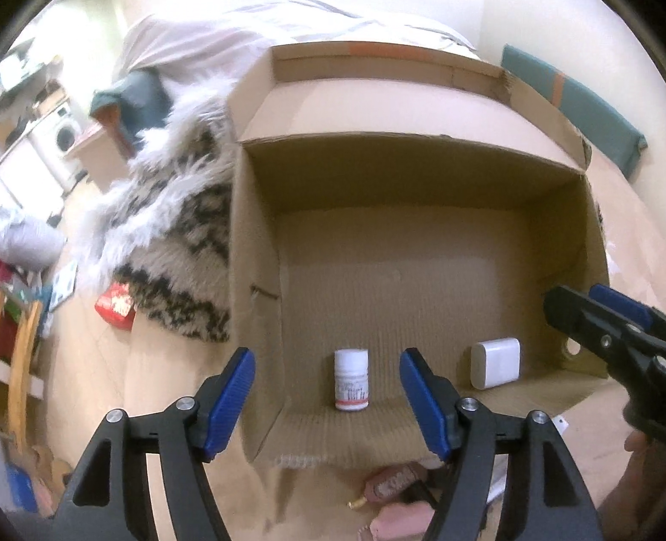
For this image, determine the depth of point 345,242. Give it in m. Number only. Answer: 0.230
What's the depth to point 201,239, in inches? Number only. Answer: 7.6
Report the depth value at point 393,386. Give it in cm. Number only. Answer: 20.2
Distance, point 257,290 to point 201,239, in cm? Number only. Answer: 7.7
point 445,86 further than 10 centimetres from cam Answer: Yes
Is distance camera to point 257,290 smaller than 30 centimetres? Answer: Yes
